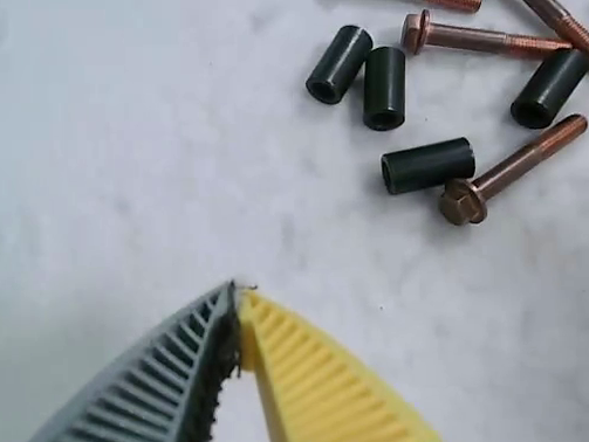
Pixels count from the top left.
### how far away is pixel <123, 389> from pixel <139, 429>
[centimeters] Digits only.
1.1

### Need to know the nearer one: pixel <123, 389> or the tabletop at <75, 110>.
pixel <123, 389>

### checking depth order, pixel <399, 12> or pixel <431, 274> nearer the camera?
pixel <431, 274>

